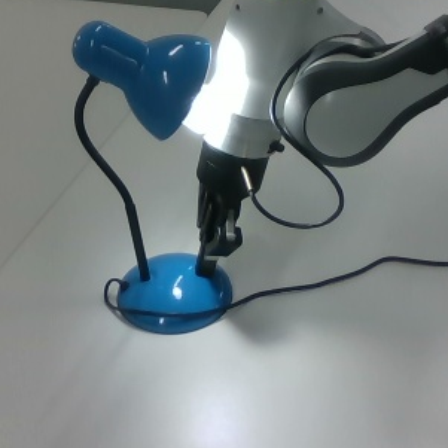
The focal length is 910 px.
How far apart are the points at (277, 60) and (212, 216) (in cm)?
20.8
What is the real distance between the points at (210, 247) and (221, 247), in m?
0.024
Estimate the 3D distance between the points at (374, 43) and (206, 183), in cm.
23.0
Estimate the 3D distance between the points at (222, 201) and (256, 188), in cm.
4.0
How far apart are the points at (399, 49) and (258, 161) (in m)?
0.223
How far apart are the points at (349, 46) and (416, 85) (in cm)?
9.3
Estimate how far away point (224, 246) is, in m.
0.986
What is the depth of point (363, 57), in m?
0.846
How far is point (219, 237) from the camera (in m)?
0.981
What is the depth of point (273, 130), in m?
0.934
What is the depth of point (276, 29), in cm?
86.6
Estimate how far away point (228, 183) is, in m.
0.968
